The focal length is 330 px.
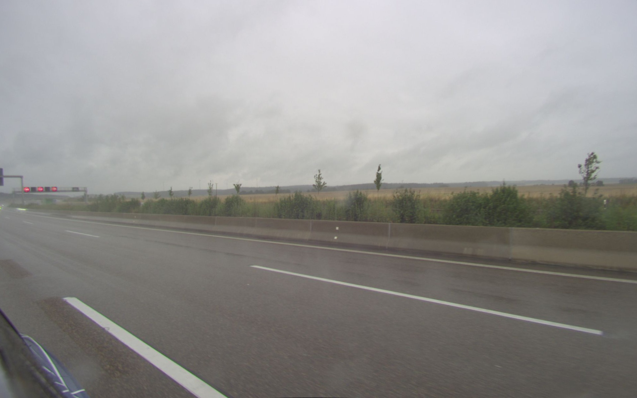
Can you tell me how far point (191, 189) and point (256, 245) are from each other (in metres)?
65.4

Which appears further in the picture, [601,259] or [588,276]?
[601,259]

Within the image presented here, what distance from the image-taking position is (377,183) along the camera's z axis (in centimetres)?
3921

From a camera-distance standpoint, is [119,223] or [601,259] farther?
[119,223]

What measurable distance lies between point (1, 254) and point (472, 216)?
46.9 ft

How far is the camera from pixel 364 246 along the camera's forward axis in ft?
37.2

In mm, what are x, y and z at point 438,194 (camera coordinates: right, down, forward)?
(12214, -358, 32383)

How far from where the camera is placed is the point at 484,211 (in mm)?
9450

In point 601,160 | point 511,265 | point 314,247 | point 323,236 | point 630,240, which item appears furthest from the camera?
point 601,160

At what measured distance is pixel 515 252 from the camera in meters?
8.43

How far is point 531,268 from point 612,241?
5.49ft

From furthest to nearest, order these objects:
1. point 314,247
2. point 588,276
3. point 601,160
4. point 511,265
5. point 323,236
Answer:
point 601,160 > point 323,236 > point 314,247 > point 511,265 > point 588,276

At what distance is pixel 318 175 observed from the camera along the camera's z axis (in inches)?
1801

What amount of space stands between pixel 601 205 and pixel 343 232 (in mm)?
7220

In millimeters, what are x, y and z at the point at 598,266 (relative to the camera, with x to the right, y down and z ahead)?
(6323, 1487, 7353)

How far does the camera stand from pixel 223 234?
17.0 meters

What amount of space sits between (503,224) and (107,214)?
3179 cm

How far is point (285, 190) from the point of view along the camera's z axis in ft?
52.3

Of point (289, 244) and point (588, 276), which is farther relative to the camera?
point (289, 244)

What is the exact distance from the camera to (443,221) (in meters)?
10.5

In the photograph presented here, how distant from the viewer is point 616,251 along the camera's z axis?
284 inches

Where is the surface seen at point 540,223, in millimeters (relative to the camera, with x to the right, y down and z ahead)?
(5957, 657, 8677)

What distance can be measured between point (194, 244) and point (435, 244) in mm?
8339
